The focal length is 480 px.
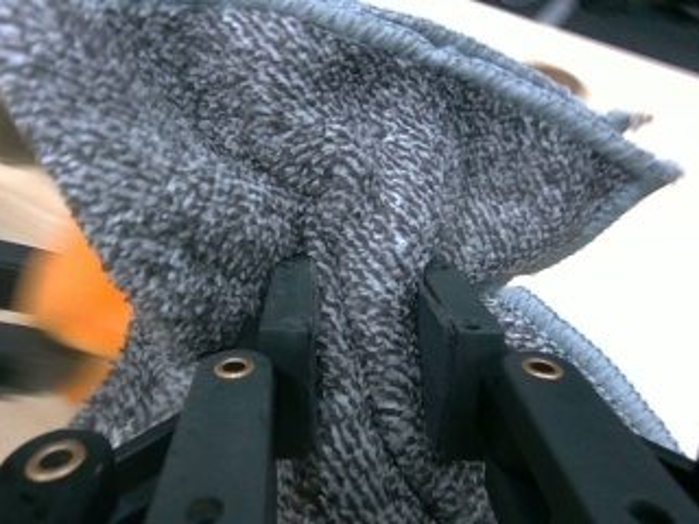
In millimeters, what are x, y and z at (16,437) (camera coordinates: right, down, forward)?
(-131, 69, 177)

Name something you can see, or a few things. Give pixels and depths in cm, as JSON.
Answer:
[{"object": "grey cloth", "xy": [350, 164], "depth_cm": 9.4}]

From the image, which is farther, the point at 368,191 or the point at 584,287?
the point at 584,287

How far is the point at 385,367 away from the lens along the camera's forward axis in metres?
0.086

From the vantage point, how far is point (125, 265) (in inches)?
3.04

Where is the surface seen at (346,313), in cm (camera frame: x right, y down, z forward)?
(-0.1, 1.0, 8.9)

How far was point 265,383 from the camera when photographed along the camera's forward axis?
0.213ft

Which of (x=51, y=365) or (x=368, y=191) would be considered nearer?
(x=368, y=191)

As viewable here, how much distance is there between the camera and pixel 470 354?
0.074m

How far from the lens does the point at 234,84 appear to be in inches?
3.51

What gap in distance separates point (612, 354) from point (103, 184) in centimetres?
23.7

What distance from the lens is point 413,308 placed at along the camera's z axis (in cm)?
9.0

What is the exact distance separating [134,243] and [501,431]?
0.212ft

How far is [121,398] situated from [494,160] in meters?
0.089

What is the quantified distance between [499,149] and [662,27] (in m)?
2.261

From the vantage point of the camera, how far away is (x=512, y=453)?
67mm

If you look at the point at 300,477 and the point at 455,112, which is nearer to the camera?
the point at 300,477

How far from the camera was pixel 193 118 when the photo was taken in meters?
0.088
